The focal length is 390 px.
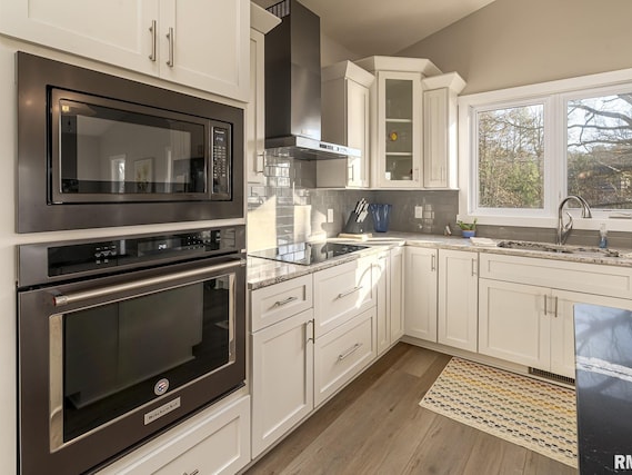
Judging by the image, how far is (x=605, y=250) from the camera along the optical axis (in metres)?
2.61

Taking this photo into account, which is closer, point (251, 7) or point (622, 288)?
point (251, 7)

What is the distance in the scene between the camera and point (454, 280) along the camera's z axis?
290cm

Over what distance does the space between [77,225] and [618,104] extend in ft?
11.3

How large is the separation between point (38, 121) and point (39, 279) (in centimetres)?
41

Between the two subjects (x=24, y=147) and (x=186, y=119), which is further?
(x=186, y=119)

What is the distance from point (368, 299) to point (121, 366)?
1710 mm

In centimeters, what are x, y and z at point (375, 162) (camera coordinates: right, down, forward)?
(51, -63, 326)

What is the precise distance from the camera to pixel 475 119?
3384 millimetres

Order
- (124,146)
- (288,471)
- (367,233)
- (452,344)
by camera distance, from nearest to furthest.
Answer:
(124,146), (288,471), (452,344), (367,233)

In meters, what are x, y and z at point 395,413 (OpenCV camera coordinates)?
(0.47, 1.03, 2.25)

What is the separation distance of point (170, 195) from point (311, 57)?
65.8 inches

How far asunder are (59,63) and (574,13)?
3.40 metres

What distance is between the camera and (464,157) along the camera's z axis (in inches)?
132

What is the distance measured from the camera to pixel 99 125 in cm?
113

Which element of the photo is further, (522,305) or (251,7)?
(522,305)

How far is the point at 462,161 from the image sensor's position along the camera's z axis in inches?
133

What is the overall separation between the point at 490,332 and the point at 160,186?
245 centimetres

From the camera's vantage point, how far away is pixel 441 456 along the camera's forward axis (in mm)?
1891

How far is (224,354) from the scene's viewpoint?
156 cm

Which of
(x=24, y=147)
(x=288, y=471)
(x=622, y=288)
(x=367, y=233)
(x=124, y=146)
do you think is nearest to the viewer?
(x=24, y=147)

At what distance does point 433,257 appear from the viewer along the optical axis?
118 inches

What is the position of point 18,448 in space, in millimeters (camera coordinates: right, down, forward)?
(-778, 552, 1014)
